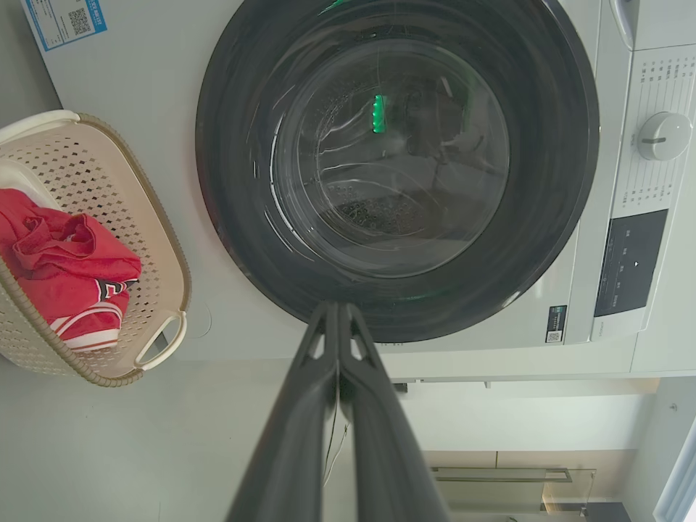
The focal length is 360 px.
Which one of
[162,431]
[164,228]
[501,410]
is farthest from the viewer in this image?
[501,410]

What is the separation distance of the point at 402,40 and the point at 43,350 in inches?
20.04

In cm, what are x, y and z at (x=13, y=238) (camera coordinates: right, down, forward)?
(-34.3, -2.3, 35.0)

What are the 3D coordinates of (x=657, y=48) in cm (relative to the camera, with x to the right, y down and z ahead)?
(33.3, -22.9, 37.4)

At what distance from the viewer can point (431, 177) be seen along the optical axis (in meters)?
0.478

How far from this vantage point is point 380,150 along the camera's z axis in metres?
0.483

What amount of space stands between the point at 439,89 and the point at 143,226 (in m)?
0.434

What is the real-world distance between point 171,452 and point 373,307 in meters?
0.497

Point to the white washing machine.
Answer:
(604, 180)

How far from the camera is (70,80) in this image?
456 mm

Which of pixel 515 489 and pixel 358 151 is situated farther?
pixel 515 489

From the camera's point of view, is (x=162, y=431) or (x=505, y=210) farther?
(x=162, y=431)

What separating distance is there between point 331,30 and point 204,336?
49.6 cm

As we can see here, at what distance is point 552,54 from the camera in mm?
362

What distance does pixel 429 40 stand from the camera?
0.413 metres

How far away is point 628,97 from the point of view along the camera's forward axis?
39.5 centimetres

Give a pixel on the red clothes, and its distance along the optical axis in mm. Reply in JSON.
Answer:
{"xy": [59, 268], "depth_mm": 372}

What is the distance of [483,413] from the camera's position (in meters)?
3.534

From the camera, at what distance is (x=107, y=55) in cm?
43.9
